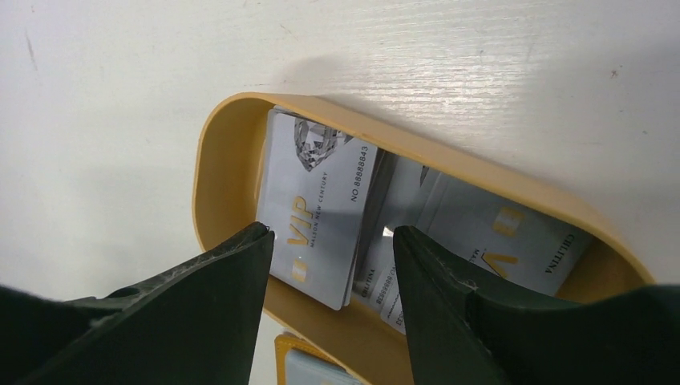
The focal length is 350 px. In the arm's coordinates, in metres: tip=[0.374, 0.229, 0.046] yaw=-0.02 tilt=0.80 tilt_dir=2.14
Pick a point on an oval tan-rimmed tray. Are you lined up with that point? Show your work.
Oval tan-rimmed tray: at (348, 333)
Going straight down, the gripper lands at: (342, 226)
Offset right in the picture ≈ 0.003 m
Offset up in the picture ≈ -0.056 m
Picture right, in the arm's axes = (cos(yaw), sin(yaw)) = (cos(-0.02), sin(-0.02)) = (1.000, -0.020)
Picture up, in the arm's axes = (-sin(yaw), cos(yaw)) = (0.020, 1.000)
Move = offset right * picture right + offset up * picture up = 0.003 * (1.000, -0.020) + (-0.056) * (0.020, 1.000) = (0.002, -0.056) m
Target = tip + move = (0.374, 0.229) + (0.002, -0.056) = (0.376, 0.173) m
Length of the move = sqrt(0.002^2 + (-0.056)^2) = 0.056 m
Lined up (within 0.02 m)? 0.056 >= 0.02, so no
